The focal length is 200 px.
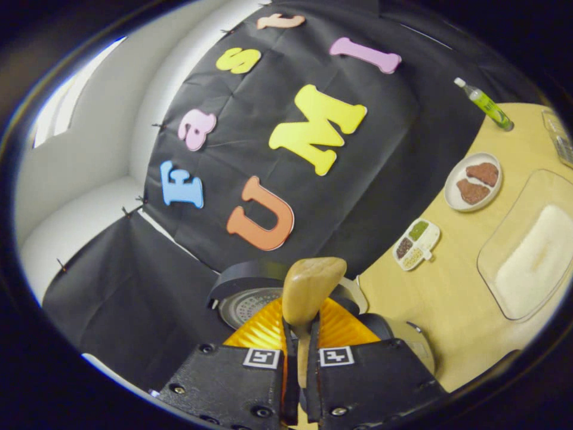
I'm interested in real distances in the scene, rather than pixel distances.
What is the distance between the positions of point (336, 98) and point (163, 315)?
149.2 cm

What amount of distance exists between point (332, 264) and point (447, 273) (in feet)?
1.367

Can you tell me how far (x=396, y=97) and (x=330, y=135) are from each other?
0.336 meters

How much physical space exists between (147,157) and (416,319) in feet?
5.442

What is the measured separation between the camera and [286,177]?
0.762 m

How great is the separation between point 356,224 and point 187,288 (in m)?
0.901

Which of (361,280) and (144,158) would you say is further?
(144,158)

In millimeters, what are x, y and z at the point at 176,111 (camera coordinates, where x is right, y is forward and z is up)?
(-665, 840, 698)

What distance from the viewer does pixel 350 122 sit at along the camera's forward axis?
629 millimetres

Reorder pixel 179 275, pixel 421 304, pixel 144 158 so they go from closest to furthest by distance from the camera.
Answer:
pixel 421 304
pixel 179 275
pixel 144 158

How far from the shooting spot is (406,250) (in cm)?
49.4

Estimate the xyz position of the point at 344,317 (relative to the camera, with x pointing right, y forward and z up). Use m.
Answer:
(0.033, 0.094, -0.069)

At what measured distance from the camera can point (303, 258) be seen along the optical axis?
0.747 metres

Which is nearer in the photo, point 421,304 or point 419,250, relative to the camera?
point 421,304

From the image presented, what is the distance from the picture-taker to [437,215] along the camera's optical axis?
0.462 meters

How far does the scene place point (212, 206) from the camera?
2.786 feet

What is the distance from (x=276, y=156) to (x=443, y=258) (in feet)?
2.369

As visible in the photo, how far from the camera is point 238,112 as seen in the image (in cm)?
75.1

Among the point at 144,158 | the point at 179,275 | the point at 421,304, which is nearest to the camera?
the point at 421,304

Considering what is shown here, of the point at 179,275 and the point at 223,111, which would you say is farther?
the point at 179,275

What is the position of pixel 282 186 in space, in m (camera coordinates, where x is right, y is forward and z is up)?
(-0.016, 0.769, 0.133)

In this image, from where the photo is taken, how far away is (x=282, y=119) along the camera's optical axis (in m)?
0.724

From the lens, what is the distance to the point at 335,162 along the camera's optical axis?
0.695 metres
